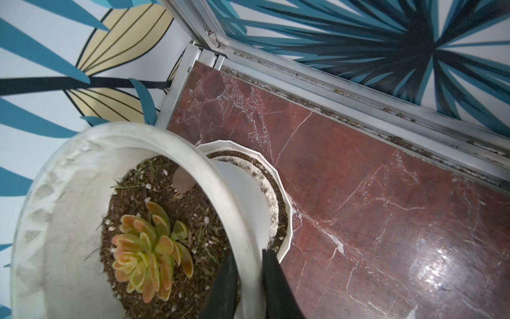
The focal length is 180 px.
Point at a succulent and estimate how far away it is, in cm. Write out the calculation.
Pixel: (149, 250)
Edges: (121, 281), (181, 221)
Span in the image = sqrt((181 - 121)^2 + (281 - 221)^2) = 85 px
True span ≈ 5.8 cm
Depth = focal length * true span / span in the image = 180 * 5.8 / 85 = 12.3 cm
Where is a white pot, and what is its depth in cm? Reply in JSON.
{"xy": [59, 282], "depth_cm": 11.4}
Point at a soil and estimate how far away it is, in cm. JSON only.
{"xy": [190, 208], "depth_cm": 11.4}
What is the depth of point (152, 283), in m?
0.11
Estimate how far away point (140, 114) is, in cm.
26.4
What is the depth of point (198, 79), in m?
0.25
